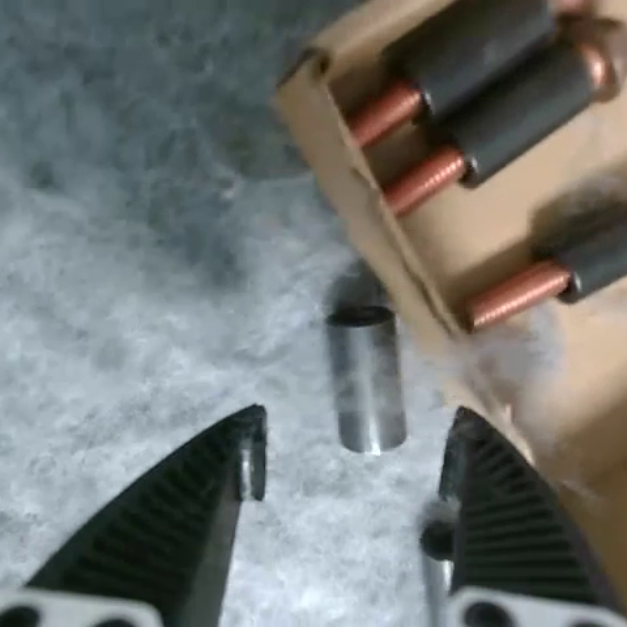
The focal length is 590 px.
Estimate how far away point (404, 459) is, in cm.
17.0
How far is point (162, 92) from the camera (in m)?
0.134
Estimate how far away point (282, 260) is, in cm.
14.9
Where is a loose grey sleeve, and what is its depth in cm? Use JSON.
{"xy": [365, 379], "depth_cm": 15.2}
